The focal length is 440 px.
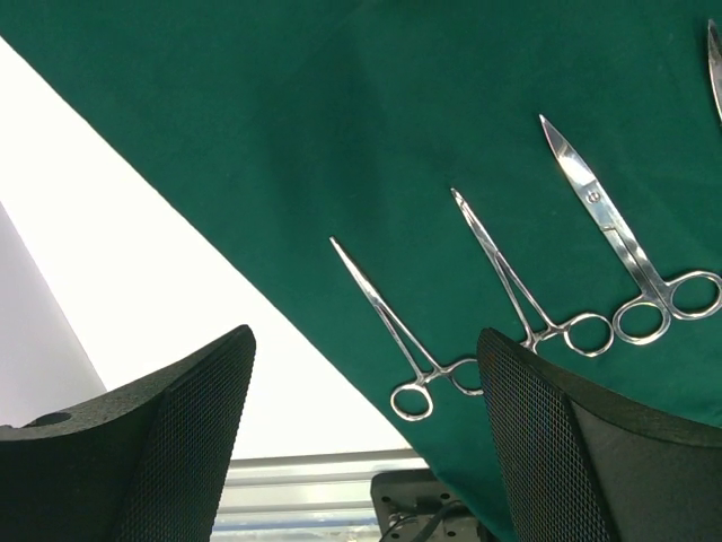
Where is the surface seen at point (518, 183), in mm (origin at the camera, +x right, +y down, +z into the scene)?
(69, -42, 203)

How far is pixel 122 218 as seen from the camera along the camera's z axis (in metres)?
0.230

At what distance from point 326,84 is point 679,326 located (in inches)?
8.47

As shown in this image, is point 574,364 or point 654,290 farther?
point 574,364

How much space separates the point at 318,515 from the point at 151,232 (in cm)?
23.5

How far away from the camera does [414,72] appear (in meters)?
0.185

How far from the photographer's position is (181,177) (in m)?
0.216

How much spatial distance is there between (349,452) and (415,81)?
23.0 cm

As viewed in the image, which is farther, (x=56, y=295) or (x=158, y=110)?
(x=56, y=295)

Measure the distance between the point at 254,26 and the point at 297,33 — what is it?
18mm

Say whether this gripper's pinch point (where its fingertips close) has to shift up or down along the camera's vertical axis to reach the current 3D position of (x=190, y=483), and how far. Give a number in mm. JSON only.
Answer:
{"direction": "down", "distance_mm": 25}

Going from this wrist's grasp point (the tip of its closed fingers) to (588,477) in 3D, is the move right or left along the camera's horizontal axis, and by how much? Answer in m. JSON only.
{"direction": "right", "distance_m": 0.038}

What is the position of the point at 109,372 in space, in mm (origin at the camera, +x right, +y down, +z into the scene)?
(-167, 63, 282)

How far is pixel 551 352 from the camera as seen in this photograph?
24.2 cm

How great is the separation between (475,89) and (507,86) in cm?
1.3

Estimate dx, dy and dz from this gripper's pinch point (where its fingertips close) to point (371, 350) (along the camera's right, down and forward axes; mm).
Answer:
(3, 23, 104)

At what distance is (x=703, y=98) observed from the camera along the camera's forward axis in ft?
0.591

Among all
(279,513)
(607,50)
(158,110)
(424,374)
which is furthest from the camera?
(279,513)

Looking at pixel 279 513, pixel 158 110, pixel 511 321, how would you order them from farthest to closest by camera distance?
pixel 279 513
pixel 511 321
pixel 158 110

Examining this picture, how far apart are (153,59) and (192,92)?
0.79 inches

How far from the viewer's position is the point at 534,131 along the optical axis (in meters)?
0.192

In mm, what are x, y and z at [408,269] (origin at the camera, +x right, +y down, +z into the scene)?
(21, -3, 228)

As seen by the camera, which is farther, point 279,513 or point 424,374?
point 279,513

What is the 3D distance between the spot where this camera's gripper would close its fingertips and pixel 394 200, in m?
0.085

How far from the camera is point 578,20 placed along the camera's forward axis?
0.172m

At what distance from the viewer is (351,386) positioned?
0.269 meters

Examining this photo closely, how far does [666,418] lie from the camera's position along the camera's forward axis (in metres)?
0.074
